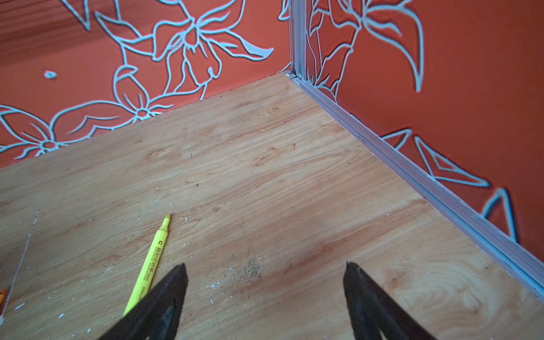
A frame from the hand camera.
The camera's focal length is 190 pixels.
Question: So is the surface at [191, 39] further from the camera than 23 cm, would you say?
Answer: yes

Question: Compare the surface at [490, 323] with the surface at [226, 209]: which one is closer to the camera?
Answer: surface at [490, 323]

Question: Work out how far the surface at [443, 50] is from the camera's viewpoint. I need it in cm. Just the number.
Answer: 24.7

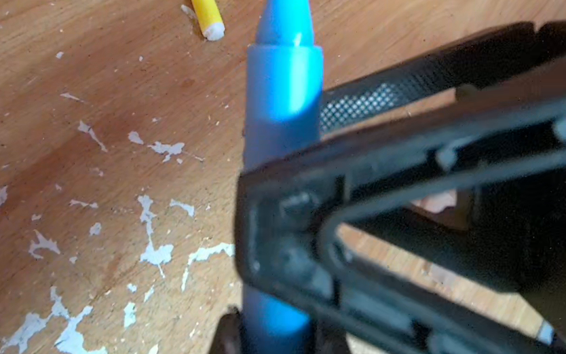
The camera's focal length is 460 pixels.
Question: So is the surface at [84, 107] further from the camera than 60 cm, would you say?
Answer: no

Question: Work out how far the surface at [292, 236] is from the camera's viewpoint. I need it in cm. Just the number.
Answer: 7.3

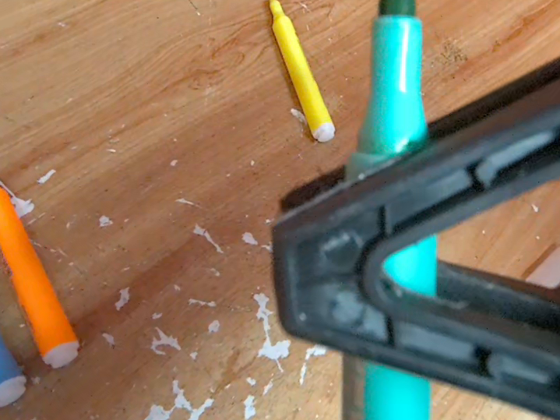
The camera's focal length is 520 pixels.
Question: So is the surface at [5, 71] further from the camera than 50 cm, would you say?
Answer: no

Question: Work out how far the surface at [53, 398] is from the camera's viewpoint. I need it in cm. Just the number.
Answer: 28.2

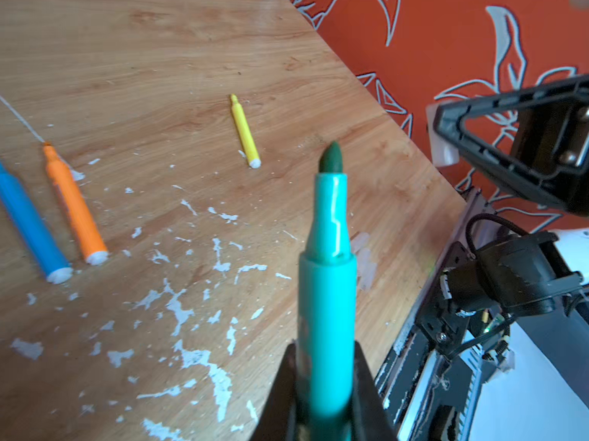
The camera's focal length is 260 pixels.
Question: So is the surface at [410, 90] further from the camera than 130 cm, would you say?
Answer: no

Question: Work out how far the surface at [172, 299] is from the camera's viewpoint. I need it in cm. Just the number.
Answer: 25.1

